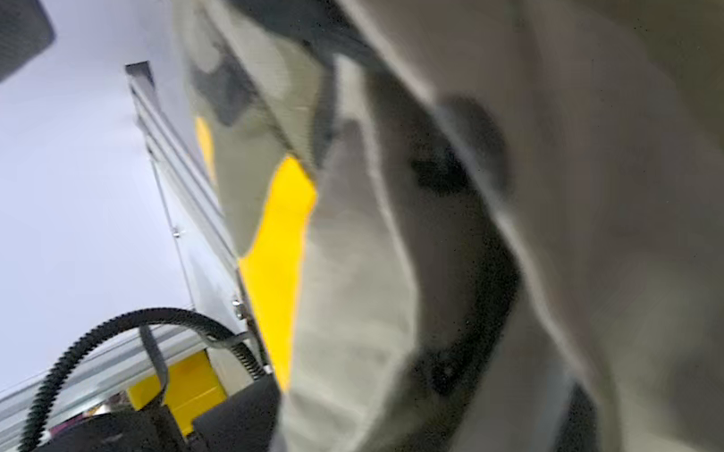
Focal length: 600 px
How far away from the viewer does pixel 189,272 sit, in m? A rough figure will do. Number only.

0.67

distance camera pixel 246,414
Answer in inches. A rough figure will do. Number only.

14

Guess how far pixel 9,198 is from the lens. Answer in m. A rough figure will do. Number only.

0.57

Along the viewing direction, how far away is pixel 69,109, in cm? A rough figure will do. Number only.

54

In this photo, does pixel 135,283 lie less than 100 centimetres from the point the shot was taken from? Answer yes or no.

Yes

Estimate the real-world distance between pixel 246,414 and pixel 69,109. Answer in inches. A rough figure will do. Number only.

12

